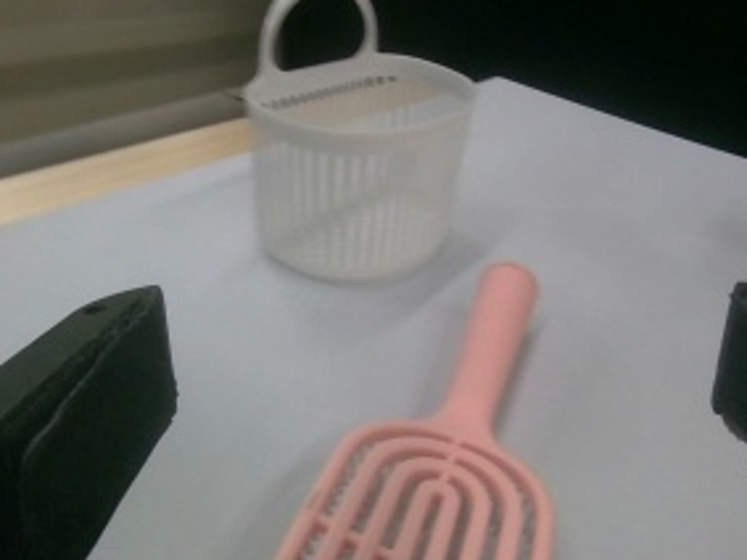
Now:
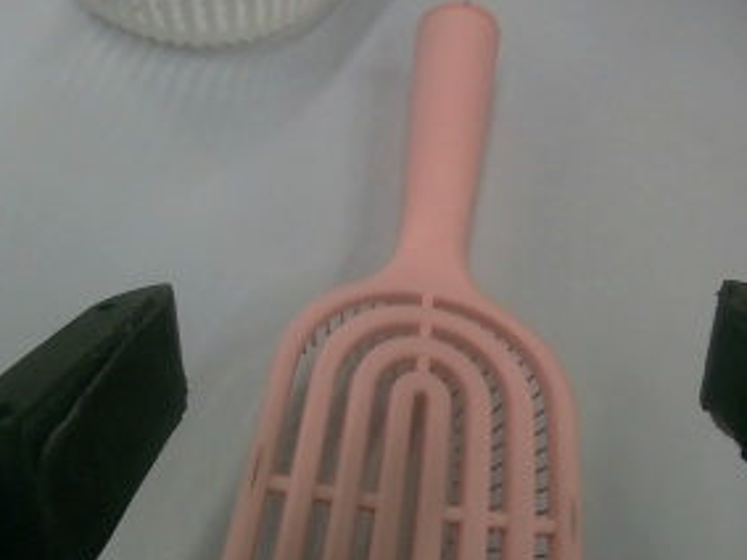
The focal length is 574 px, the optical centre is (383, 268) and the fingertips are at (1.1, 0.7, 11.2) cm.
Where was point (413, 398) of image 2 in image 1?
[432, 495]
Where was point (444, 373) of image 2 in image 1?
[459, 486]
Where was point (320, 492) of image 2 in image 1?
[351, 536]
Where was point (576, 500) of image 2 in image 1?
out of view
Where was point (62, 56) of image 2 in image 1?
[241, 277]
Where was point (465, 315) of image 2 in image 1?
[484, 456]
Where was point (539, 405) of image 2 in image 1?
[529, 521]
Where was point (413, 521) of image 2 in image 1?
out of view
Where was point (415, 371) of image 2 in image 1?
[437, 480]
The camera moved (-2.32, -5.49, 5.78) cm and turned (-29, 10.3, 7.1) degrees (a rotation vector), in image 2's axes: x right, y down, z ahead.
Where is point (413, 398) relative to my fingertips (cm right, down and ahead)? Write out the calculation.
Same point in image 1: (432, 495)
Lens distortion: small
Corrected for the turn = (432, 495) rotated by (29, -10.3, -7.1) degrees = (335, 192)
Disparity in y = 192 − 398 = -206 px
Pixels from centre = 192 − 268 = -76 px
Depth = (focal length × move down − pixels from centre × move ahead) ÷ disparity = (574 × (-5.49) − (-76) × 5.78) ÷ (-206) = (-3151.26 − (-439.28)) ÷ (-206) = -2711.98 ÷ (-206) = 13.2 cm
Right of the camera = (x − centre x) × depth ÷ focal length = (413 − 383) × 13.2 ÷ 574 = 0.7 cm
Down from the camera = (y − centre y) × depth ÷ focal length = (398 − 268) × 13.2 ÷ 574 = 3.0 cm
From the fingertips = (right, down, depth) − fingertips = (0.7, 3.0, 13.2) − (1.1, 0.7, 11.2) = (-0.4, 2.3, 2.0) cm
Between the fingers? no
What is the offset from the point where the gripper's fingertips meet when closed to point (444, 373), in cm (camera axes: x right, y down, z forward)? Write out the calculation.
Same point in image 1: (459, 486)
Lens distortion: small
Corrected for the turn = (459, 486) rotated by (29, -10.3, -7.1) degrees = (359, 181)
Disparity in y = 181 − 373 = -192 px
Pixels from centre = 181 − 268 = -87 px
Depth = (focal length × move down − pixels from centre × move ahead) ÷ disparity = (574 × (-5.49) − (-87) × 5.78) ÷ (-192) = (-3151.26 − (-502.86)) ÷ (-192) = -2648.4 ÷ (-192) = 13.8 cm
Right of the camera = (x − centre x) × depth ÷ focal length = (444 − 383) × 13.8 ÷ 574 = 1.5 cm
Down from the camera = (y − centre y) × depth ÷ focal length = (373 − 268) × 13.8 ÷ 574 = 2.5 cm
From the fingertips = (right, down, depth) − fingertips = (1.5, 2.5, 13.8) − (1.1, 0.7, 11.2) = (0.4, 1.8, 2.6) cm
Between the fingers? no
